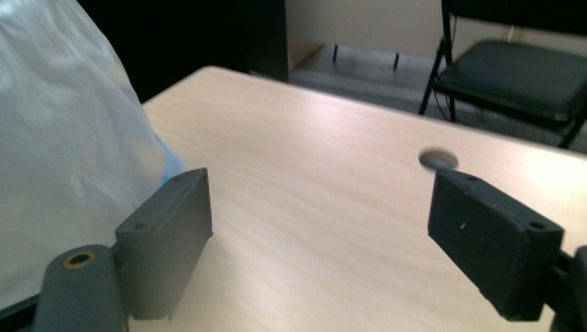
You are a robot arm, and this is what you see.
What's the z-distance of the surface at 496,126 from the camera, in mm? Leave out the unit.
1482

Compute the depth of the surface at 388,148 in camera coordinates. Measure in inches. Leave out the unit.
17.6

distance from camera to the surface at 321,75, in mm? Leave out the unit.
2027

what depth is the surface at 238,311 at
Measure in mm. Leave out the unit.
305

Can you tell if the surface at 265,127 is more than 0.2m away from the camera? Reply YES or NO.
YES

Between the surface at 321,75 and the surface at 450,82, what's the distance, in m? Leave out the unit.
1.093

